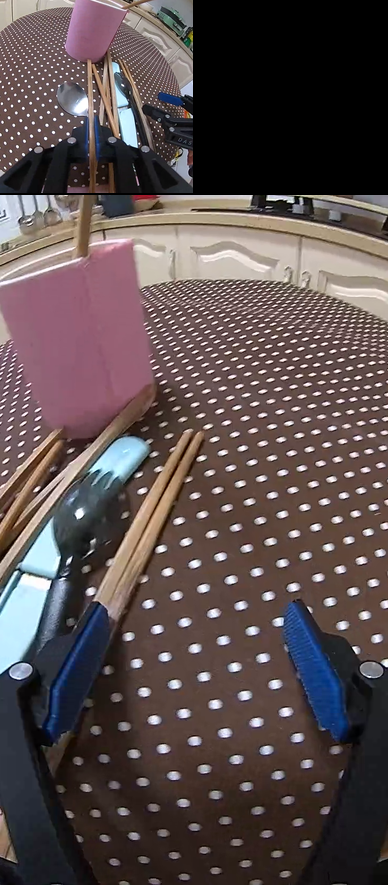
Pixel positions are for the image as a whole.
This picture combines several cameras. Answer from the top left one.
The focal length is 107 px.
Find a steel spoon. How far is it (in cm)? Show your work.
Pixel: (72, 99)
Opposite edges: (57, 98), (88, 99)
Apparent size = √((88 - 57)² + (99 - 98)²) = 31 px
Actual size ≈ 4.1 cm
Depth = focal length × actual size / apparent size = 107 × 4.1 / 31 = 14.2 cm
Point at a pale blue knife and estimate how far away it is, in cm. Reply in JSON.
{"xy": [125, 125], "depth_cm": 14.1}
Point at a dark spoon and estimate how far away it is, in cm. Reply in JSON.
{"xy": [125, 87], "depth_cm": 16.9}
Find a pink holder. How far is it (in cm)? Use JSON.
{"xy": [89, 28], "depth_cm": 12.8}
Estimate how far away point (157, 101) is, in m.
0.20
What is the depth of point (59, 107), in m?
0.13
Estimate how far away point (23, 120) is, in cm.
10.9
